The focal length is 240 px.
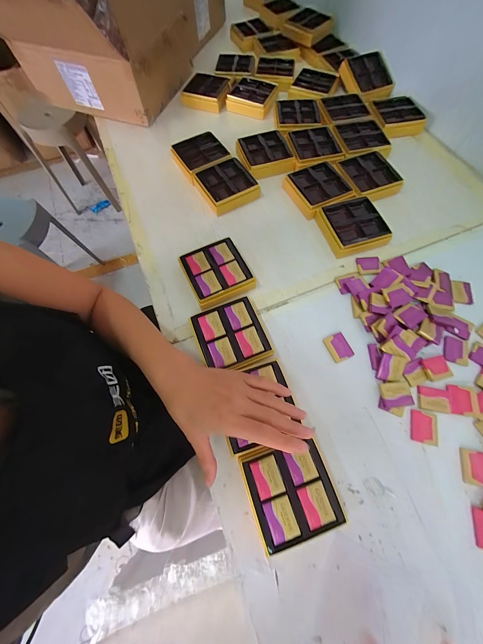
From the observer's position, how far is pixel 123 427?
282mm

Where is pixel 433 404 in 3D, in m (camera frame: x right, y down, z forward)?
(0.264, 0.114, 0.327)

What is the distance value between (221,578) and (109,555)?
54.8cm

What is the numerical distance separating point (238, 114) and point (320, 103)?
19.6cm

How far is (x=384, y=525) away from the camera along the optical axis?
0.927ft

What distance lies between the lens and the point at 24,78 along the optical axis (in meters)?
1.473

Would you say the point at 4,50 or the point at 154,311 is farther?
the point at 4,50

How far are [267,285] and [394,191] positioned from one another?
32.3cm

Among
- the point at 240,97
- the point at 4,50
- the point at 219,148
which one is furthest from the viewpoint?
the point at 4,50

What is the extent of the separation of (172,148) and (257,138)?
18.3cm

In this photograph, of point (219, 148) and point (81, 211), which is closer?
point (219, 148)

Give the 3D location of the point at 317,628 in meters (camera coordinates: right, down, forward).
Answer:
(0.080, 0.326, 0.252)

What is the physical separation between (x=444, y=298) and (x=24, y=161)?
8.437 ft

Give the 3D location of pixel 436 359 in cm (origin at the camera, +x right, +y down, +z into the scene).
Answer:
(28.8, 5.6, 35.0)

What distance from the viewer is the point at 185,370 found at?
0.886 feet

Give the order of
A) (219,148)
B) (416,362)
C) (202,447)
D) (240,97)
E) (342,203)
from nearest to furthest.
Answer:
1. (202,447)
2. (416,362)
3. (342,203)
4. (219,148)
5. (240,97)

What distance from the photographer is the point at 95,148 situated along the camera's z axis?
5.754 feet

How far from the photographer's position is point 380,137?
50.3cm

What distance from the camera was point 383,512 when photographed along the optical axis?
0.287m

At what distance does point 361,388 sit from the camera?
1.113 feet

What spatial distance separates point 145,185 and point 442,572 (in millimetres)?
796

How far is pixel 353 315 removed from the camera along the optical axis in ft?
1.236

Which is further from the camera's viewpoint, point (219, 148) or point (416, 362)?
point (219, 148)
